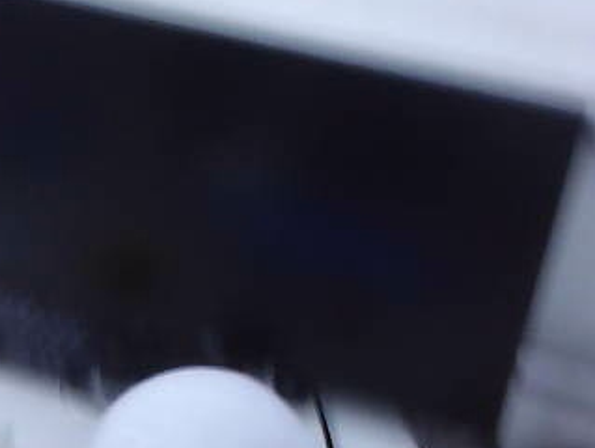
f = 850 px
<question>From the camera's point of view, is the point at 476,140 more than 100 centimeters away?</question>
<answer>No</answer>
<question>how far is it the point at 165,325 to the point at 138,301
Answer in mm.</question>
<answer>35</answer>
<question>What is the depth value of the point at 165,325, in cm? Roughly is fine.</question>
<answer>83</answer>
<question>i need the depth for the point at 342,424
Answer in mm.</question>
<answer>891</answer>
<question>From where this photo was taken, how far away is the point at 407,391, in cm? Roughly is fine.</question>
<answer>77</answer>
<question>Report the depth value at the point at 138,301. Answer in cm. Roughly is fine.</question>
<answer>83</answer>
